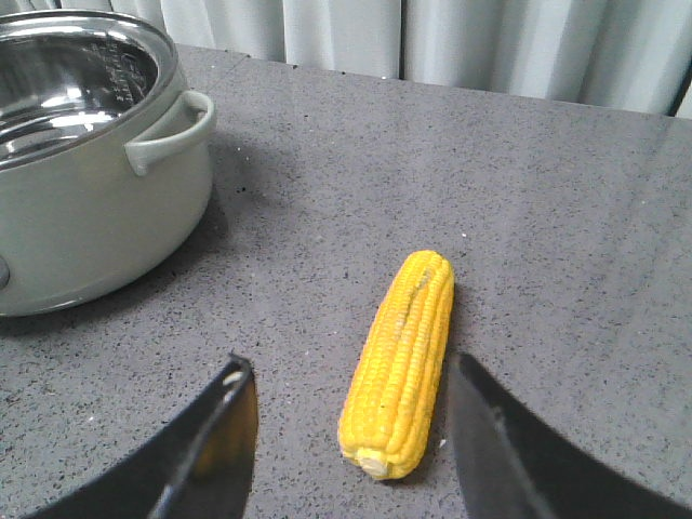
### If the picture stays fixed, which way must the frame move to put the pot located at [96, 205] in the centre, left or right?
left

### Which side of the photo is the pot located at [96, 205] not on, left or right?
right

